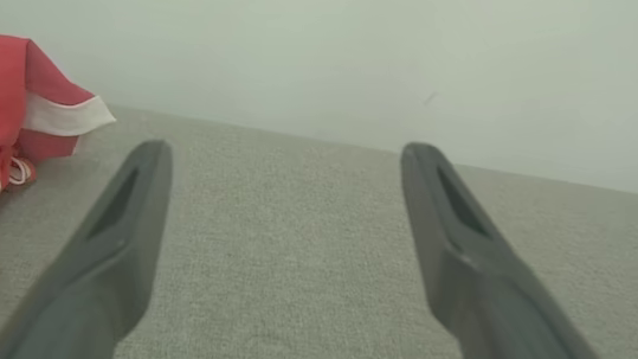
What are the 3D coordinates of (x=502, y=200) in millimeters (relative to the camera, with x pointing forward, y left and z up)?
(478, -146, -16)

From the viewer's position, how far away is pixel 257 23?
63.7 cm

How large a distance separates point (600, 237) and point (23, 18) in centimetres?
59.7

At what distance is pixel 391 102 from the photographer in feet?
2.302

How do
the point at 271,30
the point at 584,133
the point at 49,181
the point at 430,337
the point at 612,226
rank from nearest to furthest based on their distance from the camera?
the point at 430,337, the point at 49,181, the point at 612,226, the point at 271,30, the point at 584,133

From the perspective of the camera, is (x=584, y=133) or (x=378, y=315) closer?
(x=378, y=315)

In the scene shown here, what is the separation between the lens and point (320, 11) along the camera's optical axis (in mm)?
639

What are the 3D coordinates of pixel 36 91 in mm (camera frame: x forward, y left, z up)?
(289, 147, 46)

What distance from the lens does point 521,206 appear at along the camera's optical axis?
18.79 inches

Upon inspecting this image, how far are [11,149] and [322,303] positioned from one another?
18.5 centimetres

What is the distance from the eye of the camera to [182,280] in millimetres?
297

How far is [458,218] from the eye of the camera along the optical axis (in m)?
0.094

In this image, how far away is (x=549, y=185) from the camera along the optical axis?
0.531m

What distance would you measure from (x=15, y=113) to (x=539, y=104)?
0.619m

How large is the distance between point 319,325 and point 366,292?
0.041m

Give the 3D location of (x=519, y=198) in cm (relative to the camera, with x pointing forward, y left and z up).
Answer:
(49.0, -16.3, -1.5)

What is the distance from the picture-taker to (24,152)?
326 mm

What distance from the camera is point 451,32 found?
671 millimetres

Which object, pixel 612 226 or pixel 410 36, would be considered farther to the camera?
pixel 410 36

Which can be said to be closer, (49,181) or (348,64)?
(49,181)

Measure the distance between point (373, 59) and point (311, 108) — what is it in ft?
0.300

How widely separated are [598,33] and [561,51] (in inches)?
1.80

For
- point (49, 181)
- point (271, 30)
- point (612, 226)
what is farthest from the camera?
point (271, 30)
